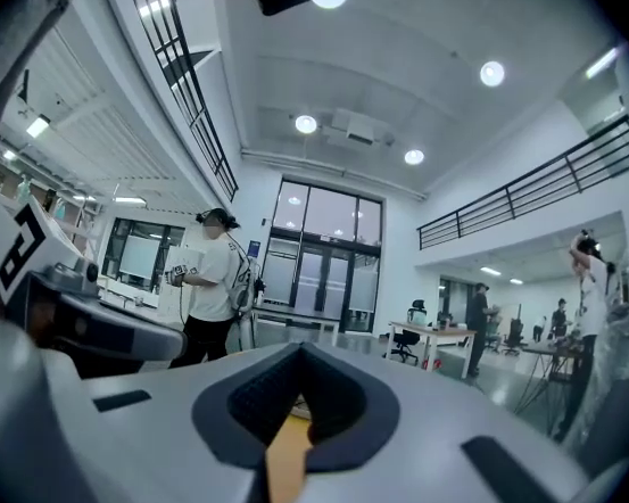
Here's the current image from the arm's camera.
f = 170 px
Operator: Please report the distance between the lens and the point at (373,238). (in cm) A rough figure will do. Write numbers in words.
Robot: Five hundred thirty-seven centimetres
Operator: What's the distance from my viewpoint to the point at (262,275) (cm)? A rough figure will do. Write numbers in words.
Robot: Four hundred fifty-four centimetres
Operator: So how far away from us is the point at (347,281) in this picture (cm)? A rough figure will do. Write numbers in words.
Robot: Four hundred ninety-five centimetres
